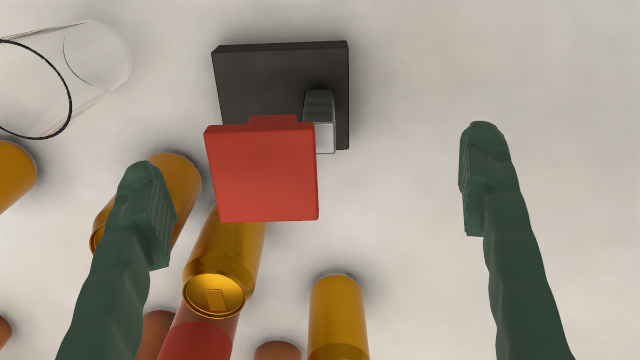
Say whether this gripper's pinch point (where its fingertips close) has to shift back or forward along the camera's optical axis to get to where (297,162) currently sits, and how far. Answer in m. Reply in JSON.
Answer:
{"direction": "forward", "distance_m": 0.046}

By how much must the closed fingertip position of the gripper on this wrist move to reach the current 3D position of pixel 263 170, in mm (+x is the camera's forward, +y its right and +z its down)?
(49, -28, -3)

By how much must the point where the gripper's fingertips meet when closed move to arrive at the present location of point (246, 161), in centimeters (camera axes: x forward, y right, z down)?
(4.6, -3.7, -0.7)

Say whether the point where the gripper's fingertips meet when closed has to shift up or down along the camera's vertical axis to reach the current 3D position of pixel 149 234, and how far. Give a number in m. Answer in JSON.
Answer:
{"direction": "down", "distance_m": 0.022}

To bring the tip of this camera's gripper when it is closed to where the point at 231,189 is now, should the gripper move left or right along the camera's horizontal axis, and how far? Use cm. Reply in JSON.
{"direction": "left", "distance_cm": 4.7}

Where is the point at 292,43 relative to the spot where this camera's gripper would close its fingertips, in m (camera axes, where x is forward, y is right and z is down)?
(0.159, -0.019, -0.111)

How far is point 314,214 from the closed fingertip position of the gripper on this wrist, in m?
0.07

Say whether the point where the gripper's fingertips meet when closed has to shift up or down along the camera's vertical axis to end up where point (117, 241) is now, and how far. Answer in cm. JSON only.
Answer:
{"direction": "down", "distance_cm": 2.2}

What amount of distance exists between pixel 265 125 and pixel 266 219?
5.8cm

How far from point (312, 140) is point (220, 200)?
66 millimetres

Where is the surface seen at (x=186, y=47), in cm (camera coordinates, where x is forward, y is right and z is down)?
(34.5, -11.4, -11.3)

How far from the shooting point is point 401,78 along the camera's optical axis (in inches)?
14.05

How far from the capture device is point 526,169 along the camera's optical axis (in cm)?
40.1

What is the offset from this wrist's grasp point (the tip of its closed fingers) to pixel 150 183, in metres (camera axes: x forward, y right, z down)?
(-0.017, -0.063, 0.004)

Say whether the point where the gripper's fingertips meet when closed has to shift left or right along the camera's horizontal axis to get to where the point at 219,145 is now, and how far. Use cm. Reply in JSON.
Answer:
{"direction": "left", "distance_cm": 5.1}

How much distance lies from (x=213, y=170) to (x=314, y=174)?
57 millimetres

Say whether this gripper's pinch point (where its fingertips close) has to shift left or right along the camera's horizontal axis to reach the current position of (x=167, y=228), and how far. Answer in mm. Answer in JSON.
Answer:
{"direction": "left", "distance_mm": 57}

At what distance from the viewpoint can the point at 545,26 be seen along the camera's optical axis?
0.33 metres

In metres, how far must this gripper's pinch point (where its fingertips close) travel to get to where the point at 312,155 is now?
0.05

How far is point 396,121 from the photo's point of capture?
1.236ft
